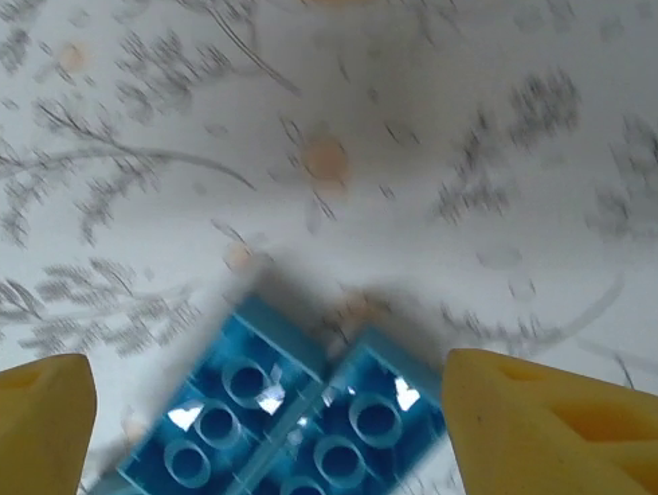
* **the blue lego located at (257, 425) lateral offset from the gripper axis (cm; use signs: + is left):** 0.3
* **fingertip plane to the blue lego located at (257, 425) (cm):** 3.5
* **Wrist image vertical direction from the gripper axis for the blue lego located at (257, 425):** down
